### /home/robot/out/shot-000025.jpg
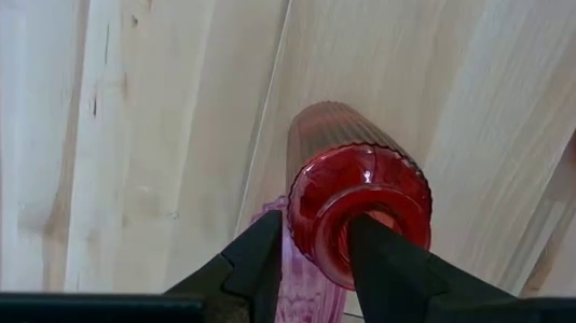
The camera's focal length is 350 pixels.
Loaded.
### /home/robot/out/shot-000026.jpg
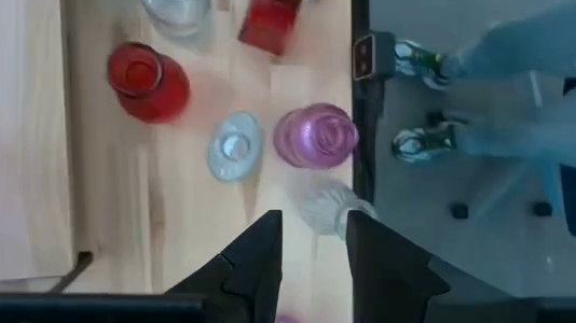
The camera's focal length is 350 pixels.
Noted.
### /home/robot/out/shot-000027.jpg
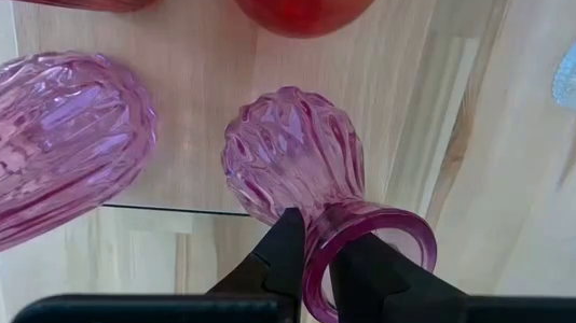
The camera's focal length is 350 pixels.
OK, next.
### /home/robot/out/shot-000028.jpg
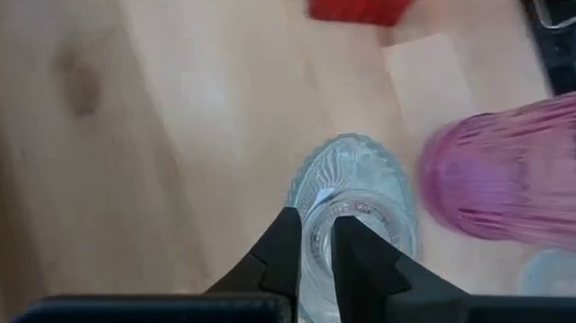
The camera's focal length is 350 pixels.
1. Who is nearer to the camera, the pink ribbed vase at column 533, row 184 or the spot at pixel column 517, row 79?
The pink ribbed vase at column 533, row 184, it seems.
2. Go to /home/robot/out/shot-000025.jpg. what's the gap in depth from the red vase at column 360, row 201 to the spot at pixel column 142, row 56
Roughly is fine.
Something like 6 in.
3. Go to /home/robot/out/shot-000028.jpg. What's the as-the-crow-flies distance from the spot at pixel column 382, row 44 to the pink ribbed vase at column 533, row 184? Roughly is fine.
About 4 in, straight-line.
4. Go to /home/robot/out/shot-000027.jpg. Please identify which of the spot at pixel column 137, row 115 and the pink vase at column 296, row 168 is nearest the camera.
the pink vase at column 296, row 168
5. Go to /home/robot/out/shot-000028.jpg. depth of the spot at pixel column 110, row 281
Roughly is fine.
I'd estimate 6 in.
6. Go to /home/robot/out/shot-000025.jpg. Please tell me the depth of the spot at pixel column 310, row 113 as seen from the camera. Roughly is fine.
Maybe 8 in.
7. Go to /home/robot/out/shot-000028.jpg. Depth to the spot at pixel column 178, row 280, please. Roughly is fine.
Approximately 7 in.
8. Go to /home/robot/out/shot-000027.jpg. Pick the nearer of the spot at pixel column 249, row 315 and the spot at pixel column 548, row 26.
The spot at pixel column 249, row 315 is closest.
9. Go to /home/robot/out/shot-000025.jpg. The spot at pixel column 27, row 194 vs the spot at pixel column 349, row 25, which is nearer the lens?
The spot at pixel column 349, row 25 sits closer.
